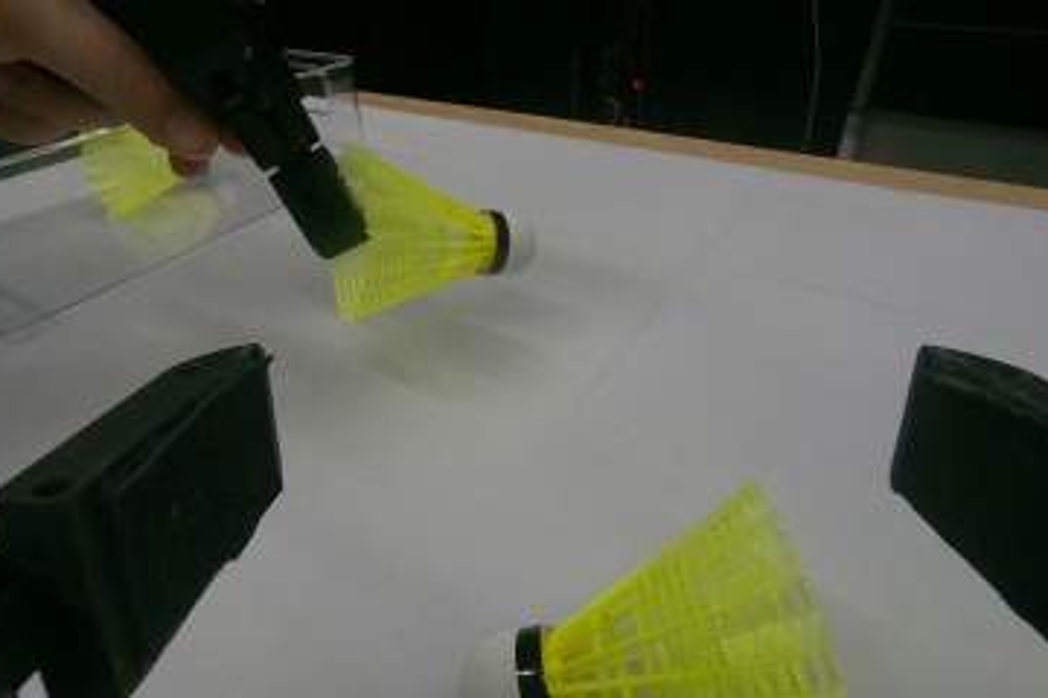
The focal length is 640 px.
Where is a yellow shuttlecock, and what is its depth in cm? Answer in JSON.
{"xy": [441, 239], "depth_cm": 24.8}
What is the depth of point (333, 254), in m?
0.24
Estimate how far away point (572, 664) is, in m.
0.13
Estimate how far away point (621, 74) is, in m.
1.66
